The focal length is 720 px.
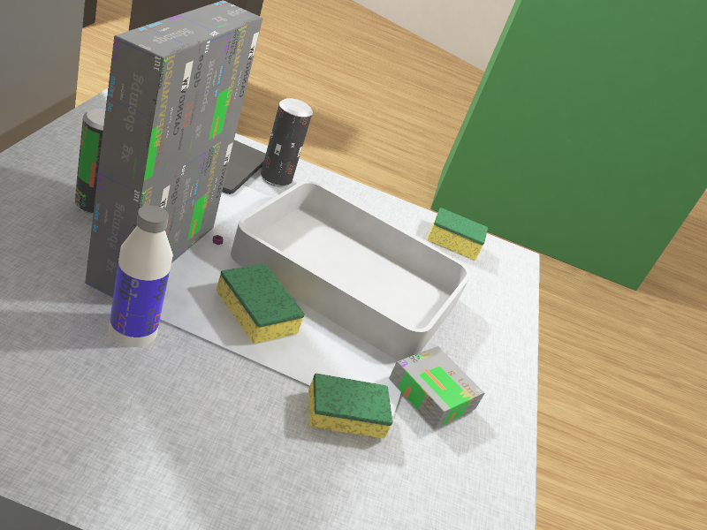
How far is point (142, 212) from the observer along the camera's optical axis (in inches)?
28.19

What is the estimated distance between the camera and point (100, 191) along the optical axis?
766 millimetres

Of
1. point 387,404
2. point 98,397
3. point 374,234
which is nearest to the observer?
point 98,397

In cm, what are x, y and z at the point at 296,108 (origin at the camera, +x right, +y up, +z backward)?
(-8.7, 23.9, -109.1)

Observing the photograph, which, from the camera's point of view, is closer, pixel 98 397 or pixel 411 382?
pixel 98 397

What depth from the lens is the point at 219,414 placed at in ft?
2.468

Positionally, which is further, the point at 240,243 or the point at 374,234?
the point at 374,234

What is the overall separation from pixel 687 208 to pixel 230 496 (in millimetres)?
2085

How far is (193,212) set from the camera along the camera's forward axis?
0.908 metres

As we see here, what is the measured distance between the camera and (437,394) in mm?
830

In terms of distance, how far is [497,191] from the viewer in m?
2.450

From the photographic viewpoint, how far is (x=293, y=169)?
1.148 meters

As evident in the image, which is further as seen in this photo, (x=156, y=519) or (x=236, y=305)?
(x=236, y=305)

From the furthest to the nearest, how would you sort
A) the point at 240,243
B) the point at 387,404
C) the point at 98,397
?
1. the point at 240,243
2. the point at 387,404
3. the point at 98,397

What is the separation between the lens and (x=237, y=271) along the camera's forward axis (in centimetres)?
89.2

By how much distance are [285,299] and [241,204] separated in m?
0.254

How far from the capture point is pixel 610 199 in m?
2.375

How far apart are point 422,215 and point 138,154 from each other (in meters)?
0.606

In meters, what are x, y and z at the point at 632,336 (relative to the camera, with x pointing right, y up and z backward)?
(0.889, -0.227, -2.285)

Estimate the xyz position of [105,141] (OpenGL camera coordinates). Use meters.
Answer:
(-0.253, 0.126, -0.733)

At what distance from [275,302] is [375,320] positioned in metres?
0.126

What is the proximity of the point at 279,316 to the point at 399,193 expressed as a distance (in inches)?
69.76

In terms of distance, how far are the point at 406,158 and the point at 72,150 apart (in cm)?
188.6
